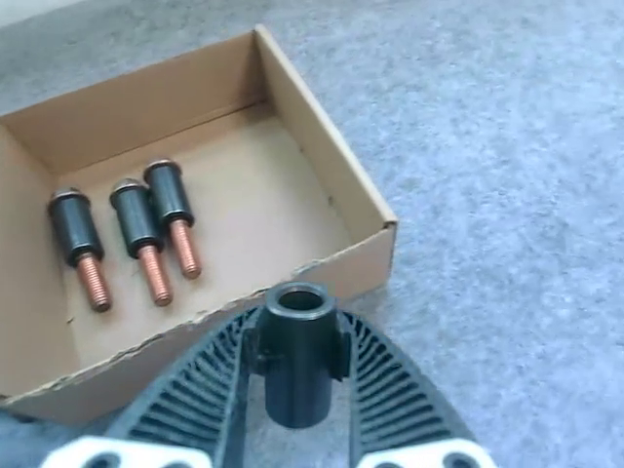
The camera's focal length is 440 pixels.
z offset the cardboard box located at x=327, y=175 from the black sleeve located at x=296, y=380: 11 cm.
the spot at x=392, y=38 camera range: 31 cm.
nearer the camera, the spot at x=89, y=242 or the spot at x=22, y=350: The spot at x=22, y=350.
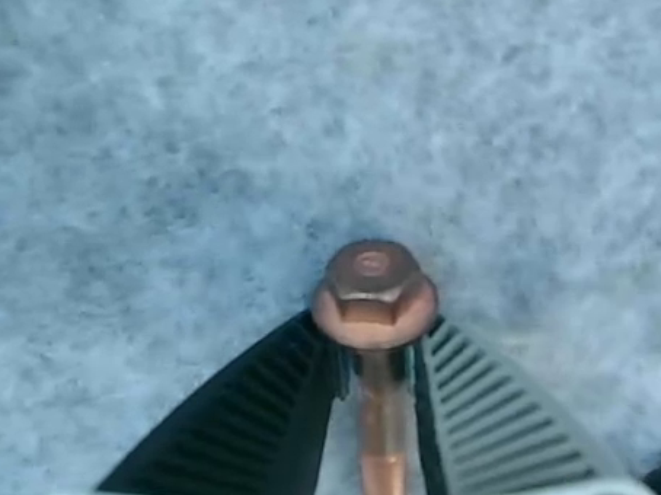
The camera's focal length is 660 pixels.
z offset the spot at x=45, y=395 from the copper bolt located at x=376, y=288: 3 cm.
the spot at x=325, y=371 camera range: 12 cm.
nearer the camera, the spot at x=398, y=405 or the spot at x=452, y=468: The spot at x=452, y=468.
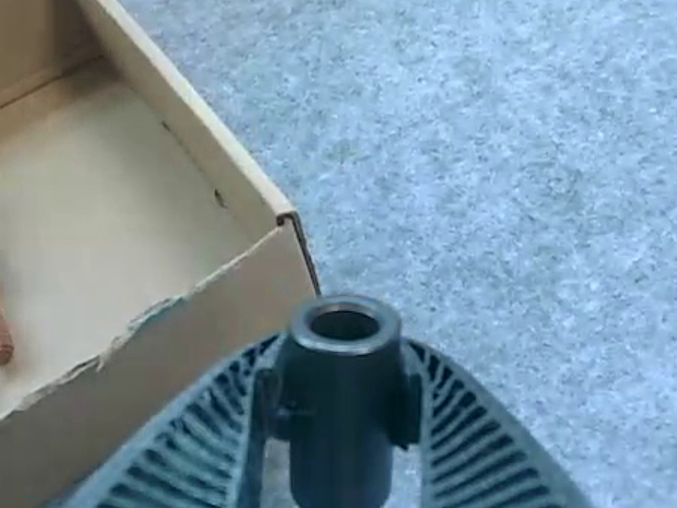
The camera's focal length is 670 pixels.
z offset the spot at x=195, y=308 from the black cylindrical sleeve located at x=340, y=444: 4 cm.
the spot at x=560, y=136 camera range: 23 cm.
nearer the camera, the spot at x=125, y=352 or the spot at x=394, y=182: The spot at x=125, y=352.
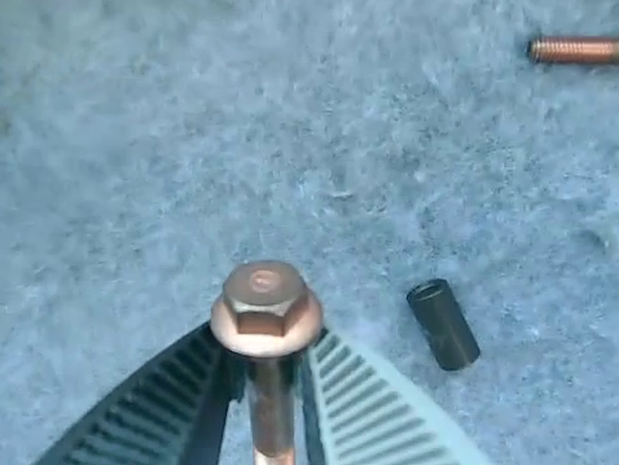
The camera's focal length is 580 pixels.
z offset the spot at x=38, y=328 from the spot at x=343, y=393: 16 cm.
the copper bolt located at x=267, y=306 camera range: 10 cm.
